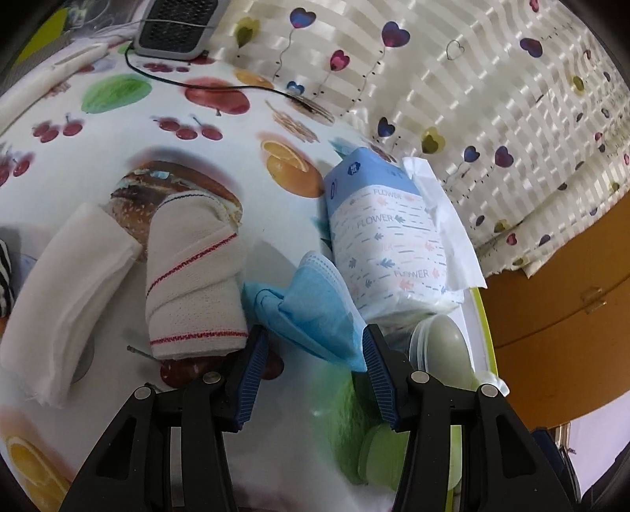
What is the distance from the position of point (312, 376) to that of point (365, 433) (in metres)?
0.061

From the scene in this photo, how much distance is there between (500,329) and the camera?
2.473 ft

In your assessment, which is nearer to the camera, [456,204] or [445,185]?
[445,185]

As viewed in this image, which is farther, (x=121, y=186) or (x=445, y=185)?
(x=445, y=185)

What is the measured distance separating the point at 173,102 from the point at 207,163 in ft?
0.341

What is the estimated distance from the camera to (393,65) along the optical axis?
362mm

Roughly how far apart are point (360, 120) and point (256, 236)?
479 mm

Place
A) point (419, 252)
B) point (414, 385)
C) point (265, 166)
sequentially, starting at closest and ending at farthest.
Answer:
1. point (414, 385)
2. point (419, 252)
3. point (265, 166)

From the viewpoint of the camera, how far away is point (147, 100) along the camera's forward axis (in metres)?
0.153

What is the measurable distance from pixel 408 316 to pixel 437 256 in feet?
0.145

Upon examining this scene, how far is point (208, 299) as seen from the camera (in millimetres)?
84

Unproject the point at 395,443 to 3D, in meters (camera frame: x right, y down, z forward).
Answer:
(0.047, 0.103, 0.109)

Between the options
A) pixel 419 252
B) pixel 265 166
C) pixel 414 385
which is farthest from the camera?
pixel 265 166

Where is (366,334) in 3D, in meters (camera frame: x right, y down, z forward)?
(0.025, 0.031, 0.109)

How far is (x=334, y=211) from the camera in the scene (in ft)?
0.640

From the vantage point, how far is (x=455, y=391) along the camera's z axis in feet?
0.220

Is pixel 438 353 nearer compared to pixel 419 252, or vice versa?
pixel 438 353

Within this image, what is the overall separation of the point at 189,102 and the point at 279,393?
27.4cm

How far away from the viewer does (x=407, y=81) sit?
1.232 feet

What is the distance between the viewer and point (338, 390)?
145 millimetres

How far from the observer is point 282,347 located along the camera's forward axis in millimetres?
138

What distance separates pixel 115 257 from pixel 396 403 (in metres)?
0.134

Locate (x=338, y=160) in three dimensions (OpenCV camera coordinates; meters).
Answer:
(0.030, -0.133, 0.280)
